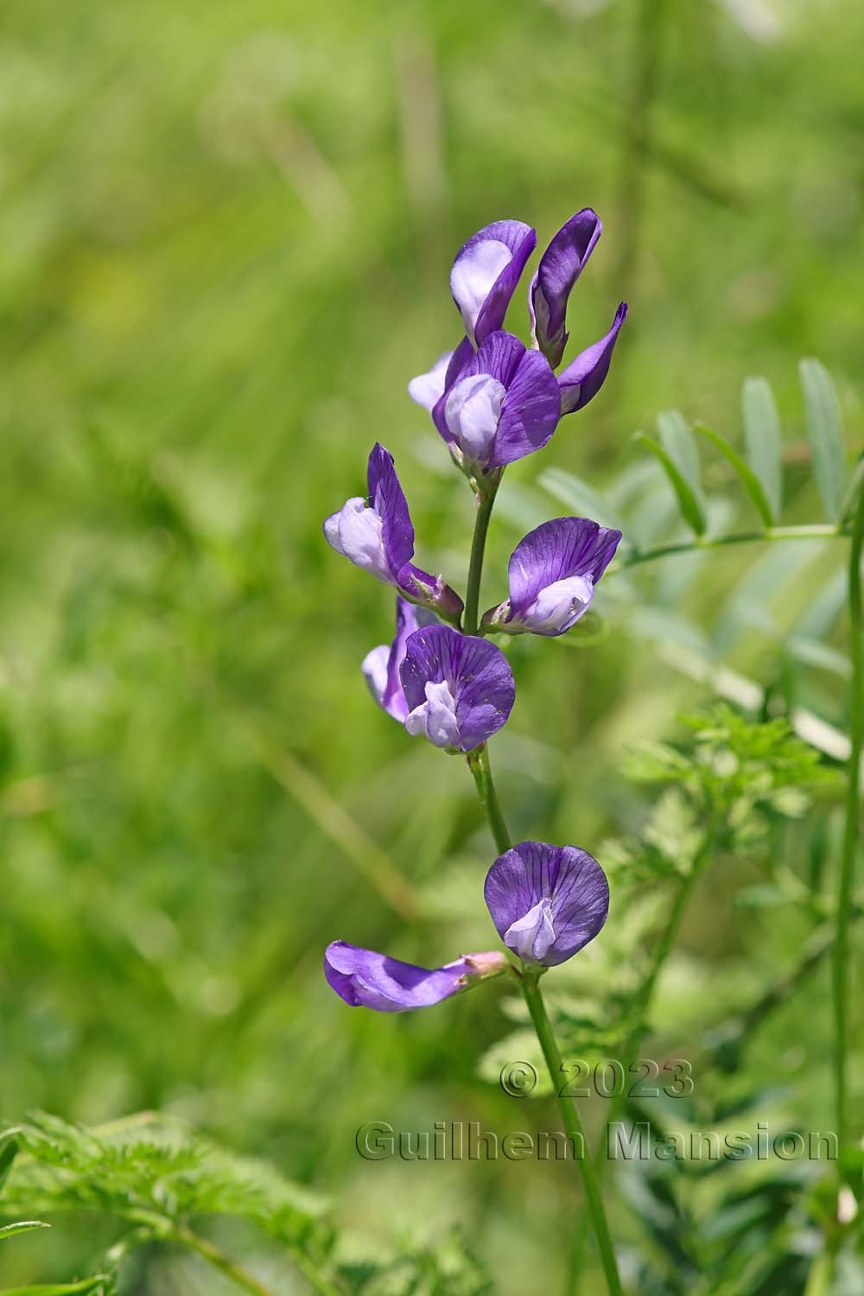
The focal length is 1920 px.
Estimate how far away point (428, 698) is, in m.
0.181
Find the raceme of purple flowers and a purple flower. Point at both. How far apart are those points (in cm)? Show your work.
Raceme of purple flowers: at (537, 603), depth ~ 18.6 cm
Purple flower: at (401, 977), depth ~ 18.5 cm
Difference in the image plane ~ 3.8 cm
Depth difference = 18.6 - 18.5 = 0.1 cm
Straight-line distance = sqrt(difference in the image plane**2 + depth difference**2) = sqrt(3.8**2 + 0.1**2) = 3.8 cm
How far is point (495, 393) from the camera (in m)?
0.182
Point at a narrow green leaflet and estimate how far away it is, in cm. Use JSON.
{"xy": [824, 435], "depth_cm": 22.7}
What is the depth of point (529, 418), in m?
0.185
